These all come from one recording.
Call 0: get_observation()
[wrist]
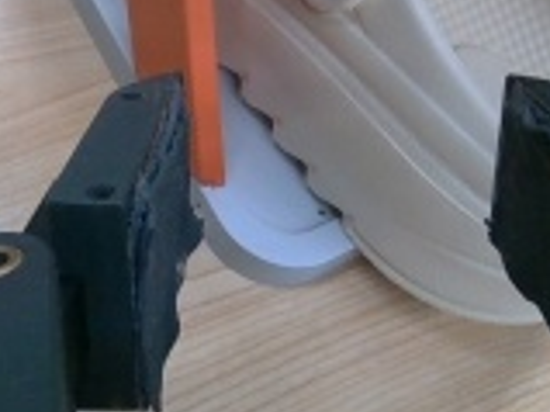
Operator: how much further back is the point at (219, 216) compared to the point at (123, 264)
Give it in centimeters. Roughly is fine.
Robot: 11
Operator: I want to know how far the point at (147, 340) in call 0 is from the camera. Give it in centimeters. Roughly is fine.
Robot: 8
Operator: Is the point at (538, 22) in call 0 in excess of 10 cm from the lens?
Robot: Yes
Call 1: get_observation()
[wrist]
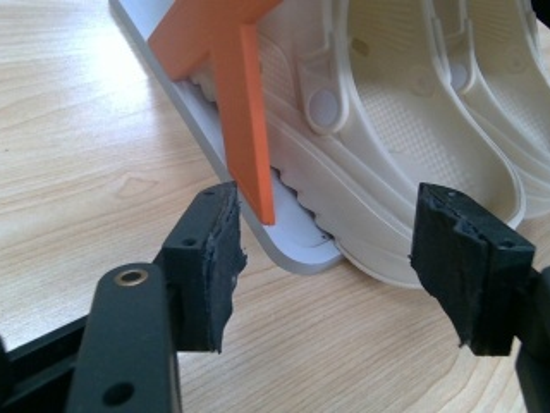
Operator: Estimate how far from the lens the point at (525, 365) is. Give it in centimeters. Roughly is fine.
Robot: 7
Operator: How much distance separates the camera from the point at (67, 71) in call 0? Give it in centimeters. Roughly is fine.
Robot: 20
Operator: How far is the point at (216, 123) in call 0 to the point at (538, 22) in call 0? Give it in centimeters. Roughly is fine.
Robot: 9
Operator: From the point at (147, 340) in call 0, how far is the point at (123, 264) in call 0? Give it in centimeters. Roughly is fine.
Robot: 1
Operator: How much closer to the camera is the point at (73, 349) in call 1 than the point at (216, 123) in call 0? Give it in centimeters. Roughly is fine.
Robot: 11
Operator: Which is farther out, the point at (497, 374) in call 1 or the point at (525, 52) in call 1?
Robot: point at (525, 52) in call 1
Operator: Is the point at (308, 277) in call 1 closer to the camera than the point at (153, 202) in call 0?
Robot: No
